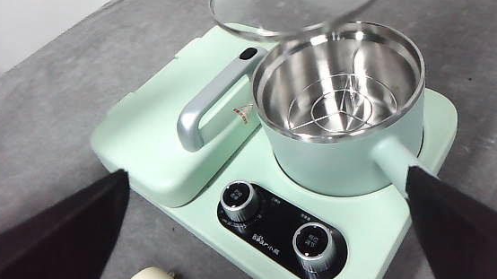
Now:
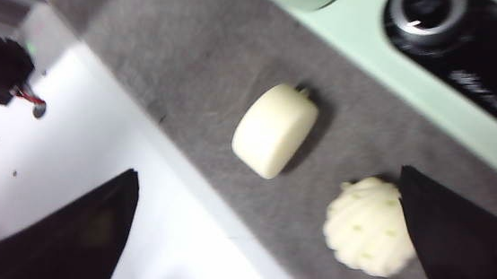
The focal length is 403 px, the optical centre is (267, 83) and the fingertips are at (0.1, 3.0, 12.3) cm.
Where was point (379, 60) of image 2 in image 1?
[214, 234]
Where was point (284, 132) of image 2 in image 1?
out of view
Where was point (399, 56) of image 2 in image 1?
[225, 229]
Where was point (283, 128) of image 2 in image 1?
out of view
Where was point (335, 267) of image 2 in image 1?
out of view
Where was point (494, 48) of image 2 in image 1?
[272, 220]
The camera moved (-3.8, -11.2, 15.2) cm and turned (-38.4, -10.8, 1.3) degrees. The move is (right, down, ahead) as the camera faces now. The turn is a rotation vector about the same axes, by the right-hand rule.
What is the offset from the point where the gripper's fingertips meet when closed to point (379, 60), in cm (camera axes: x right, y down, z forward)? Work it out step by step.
In image 1: (214, 234)
Lens distortion: small
Corrected for the turn = (214, 234) rotated by (38.4, 10.8, -1.3) degrees = (294, -47)
Parallax in y = -47 − 60 = -107 px
Pixels from centre = -47 − 83 = -130 px
Depth = (focal length × move down − pixels from centre × move ahead) / parallax = (403 × (-11.2) − (-130) × 15.2) / (-107) = (-4513.6 − (-1976)) / (-107) = -2537.6 / (-107) = 23.7 cm
Right of the camera = (x − centre x) × depth / focal length = (379 − 267) × 23.7 / 403 = 6.6 cm
Down from the camera = (y − centre y) × depth / focal length = (60 − 83) × 23.7 / 403 = -1.4 cm
From the fingertips = (right, down, depth) − fingertips = (6.6, -1.4, 23.7) − (0.1, 3.0, 12.3) = (6.5, -4.4, 11.4) cm
Is that point where the fingertips would close? no
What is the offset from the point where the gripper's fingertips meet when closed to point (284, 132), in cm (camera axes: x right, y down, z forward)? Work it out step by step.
In image 1: out of view, so can't triangulate
Depth ≈ 26.6 cm
Right of the camera = (x − centre x) × depth / focal length = (284 − 267) × 26.6 / 403 = 1.1 cm
Down from the camera = (y − centre y) × depth / focal length = (132 − 83) × 26.6 / 403 = 3.2 cm
From the fingertips = (right, down, depth) − fingertips = (1.1, 3.2, 26.6) − (0.1, 3.0, 12.3) = (1.0, 0.2, 14.3) cm
Is that point where the fingertips would close? no
